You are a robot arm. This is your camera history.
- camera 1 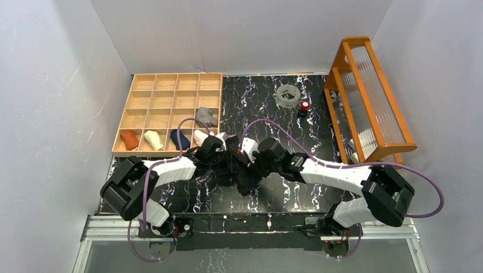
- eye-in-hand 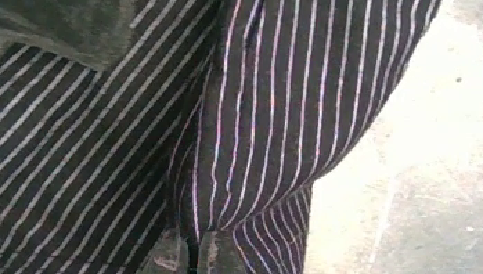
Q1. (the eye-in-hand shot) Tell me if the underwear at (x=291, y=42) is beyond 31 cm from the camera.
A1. no

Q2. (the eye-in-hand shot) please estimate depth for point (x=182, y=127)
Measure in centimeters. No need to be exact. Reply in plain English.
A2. 19 cm from the camera.

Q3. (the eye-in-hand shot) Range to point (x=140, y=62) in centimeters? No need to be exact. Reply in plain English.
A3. 19 cm from the camera.

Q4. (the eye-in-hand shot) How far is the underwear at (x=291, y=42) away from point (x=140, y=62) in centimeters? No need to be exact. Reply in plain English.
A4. About 5 cm.

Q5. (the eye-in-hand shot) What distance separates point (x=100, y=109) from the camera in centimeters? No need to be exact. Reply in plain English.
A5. Roughly 19 cm.

